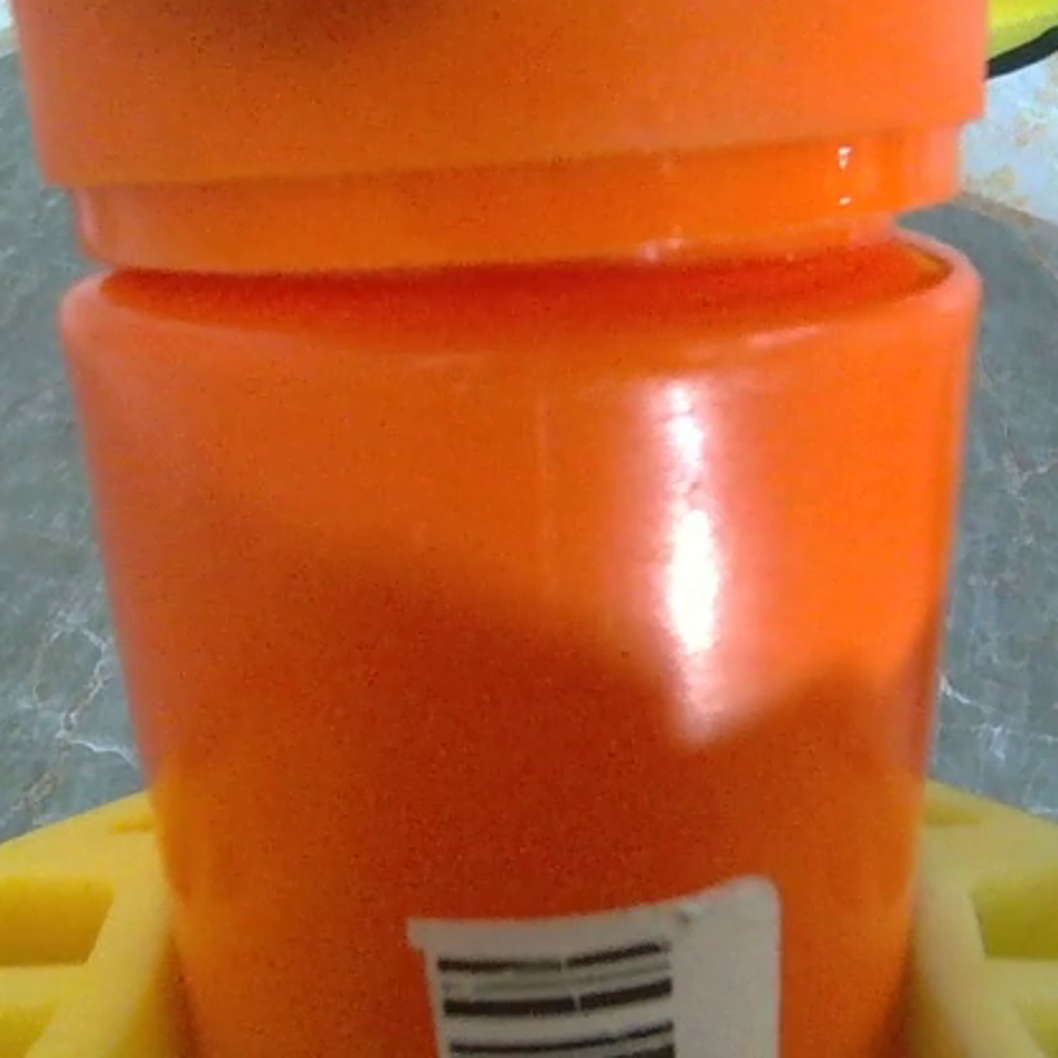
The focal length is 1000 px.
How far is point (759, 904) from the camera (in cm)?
5.3
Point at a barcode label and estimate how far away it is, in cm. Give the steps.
Position in the image: (671, 980)
Endpoints: (424, 967), (777, 967)
Span in pixels = 777 - 424 = 353 px
Real span ≈ 1.9 cm
Depth = focal length × real span / span in pixels = 1000 × 1.9 / 353 = 5.4 cm
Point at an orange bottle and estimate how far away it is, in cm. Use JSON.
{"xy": [518, 353], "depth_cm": 4.4}
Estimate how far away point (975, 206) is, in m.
0.626
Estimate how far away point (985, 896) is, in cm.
6.6
